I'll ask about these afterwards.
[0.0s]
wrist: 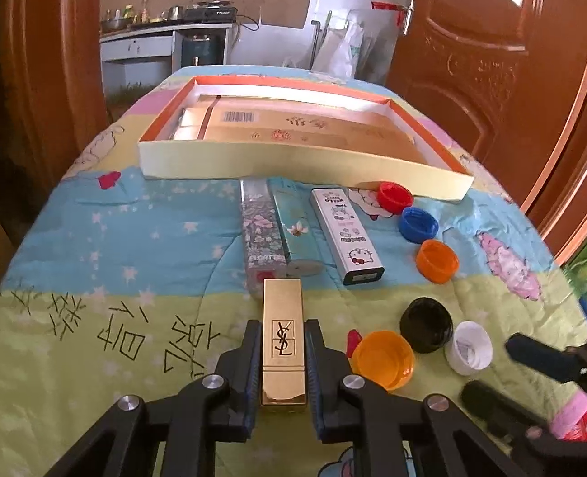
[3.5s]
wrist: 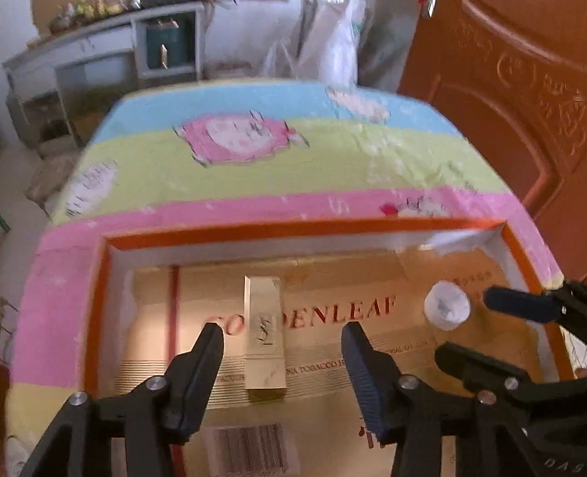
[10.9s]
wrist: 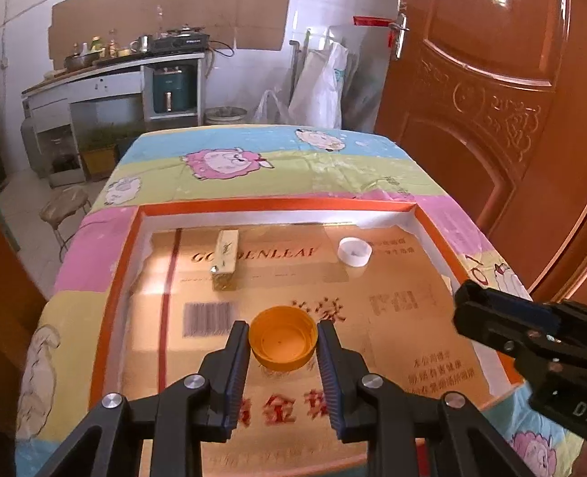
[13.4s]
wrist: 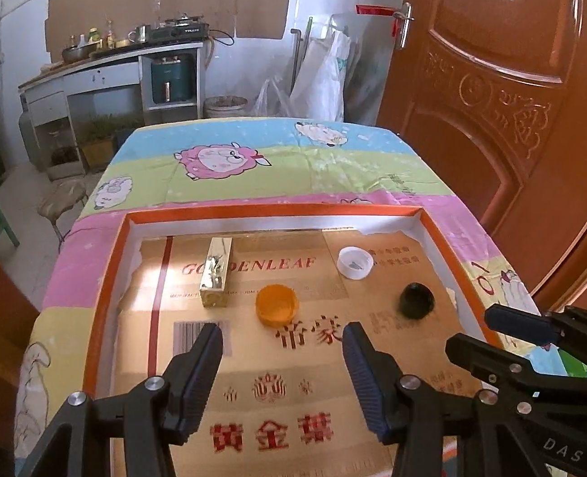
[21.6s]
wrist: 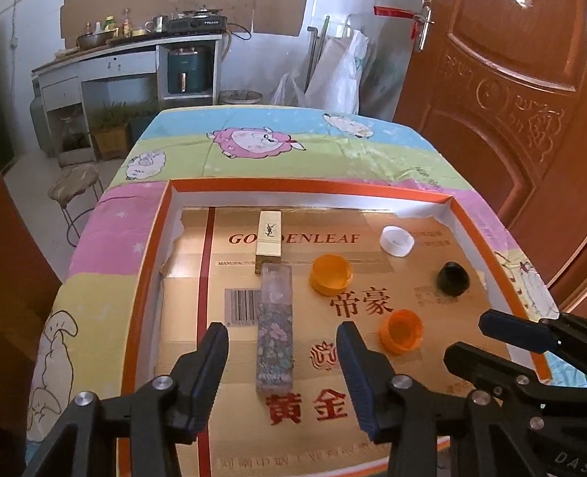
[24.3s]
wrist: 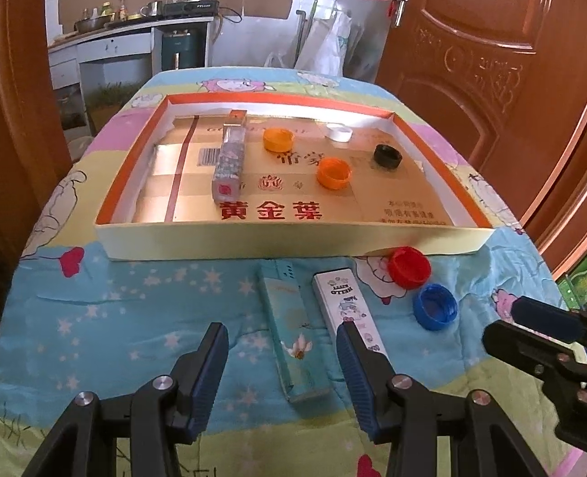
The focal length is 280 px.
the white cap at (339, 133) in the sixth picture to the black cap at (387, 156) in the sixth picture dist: 0.058 metres
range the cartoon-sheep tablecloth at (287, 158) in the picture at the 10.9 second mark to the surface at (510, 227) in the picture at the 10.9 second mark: 0.535 metres
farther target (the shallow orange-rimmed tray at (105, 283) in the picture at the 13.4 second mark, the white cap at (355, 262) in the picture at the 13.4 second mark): The white cap
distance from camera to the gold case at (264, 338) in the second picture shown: 0.120 metres
